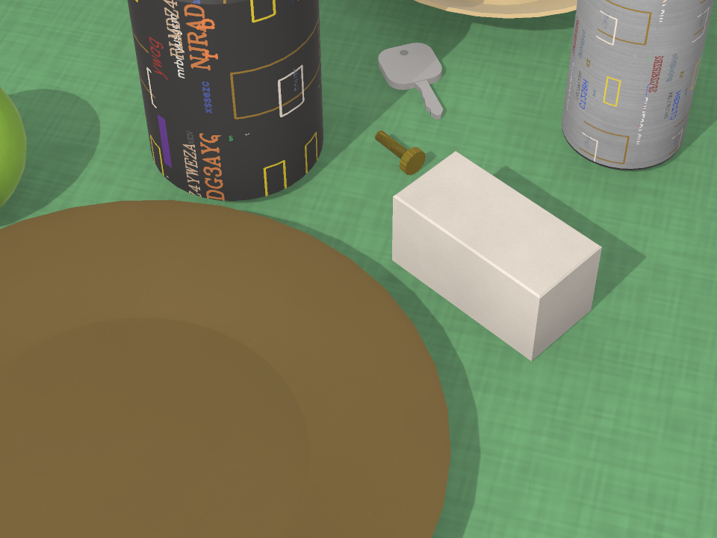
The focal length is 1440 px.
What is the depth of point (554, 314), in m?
0.540
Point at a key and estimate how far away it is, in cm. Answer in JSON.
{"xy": [413, 72], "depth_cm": 65.7}
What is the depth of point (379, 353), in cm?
53.4
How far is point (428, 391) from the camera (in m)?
0.518
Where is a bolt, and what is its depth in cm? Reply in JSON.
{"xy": [406, 156], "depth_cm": 61.0}
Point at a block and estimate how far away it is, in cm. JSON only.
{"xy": [494, 254], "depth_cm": 53.5}
